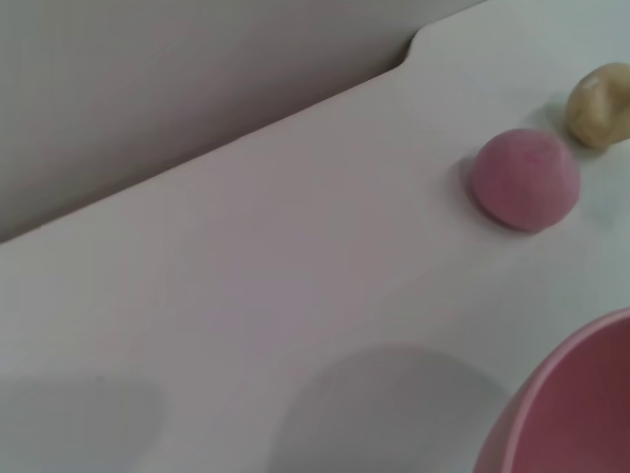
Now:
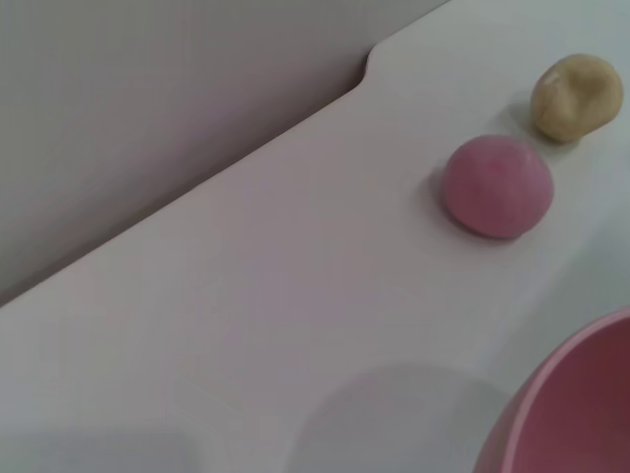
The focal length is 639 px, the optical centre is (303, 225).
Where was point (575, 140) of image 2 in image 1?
[605, 147]
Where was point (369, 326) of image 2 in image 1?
[388, 296]
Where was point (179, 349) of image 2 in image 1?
[206, 293]
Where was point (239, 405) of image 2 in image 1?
[258, 353]
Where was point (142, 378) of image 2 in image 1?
[169, 316]
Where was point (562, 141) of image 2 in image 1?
[591, 146]
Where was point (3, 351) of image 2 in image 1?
[40, 273]
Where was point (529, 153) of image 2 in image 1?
[562, 151]
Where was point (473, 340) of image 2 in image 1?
[486, 323]
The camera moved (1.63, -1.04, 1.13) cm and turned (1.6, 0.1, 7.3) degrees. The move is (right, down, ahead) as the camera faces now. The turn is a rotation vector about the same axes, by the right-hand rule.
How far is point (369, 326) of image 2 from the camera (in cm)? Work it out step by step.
In image 1: (388, 296)
Lens distortion: small
Without the rotation = (388, 296) rotated by (-1.6, -0.1, -7.3) degrees = (397, 303)
Parallax in x = 397 - 369 = 28 px
Pixels from centre = 397 - 303 = 94 px
Depth = (focal length * move right - pixels from centre * move ahead) / parallax = (639 * 1.63 - 94 * 1.13) / 28 = (1041.57 - 106.22) / 28 = 935.35 / 28 = 33.4 cm
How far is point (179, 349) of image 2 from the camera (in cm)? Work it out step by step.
In image 1: (206, 293)
Lens distortion: small
Without the rotation = (206, 293) rotated by (-1.6, -0.1, -7.3) degrees = (215, 323)
Parallax in x = 215 - 179 = 36 px
Pixels from centre = 215 - 303 = -88 px
Depth = (focal length * move right - pixels from centre * move ahead) / parallax = (639 * 1.63 - (-88) * 1.13) / 36 = (1041.57 - (-99.44)) / 36 = 1141.01 / 36 = 31.7 cm
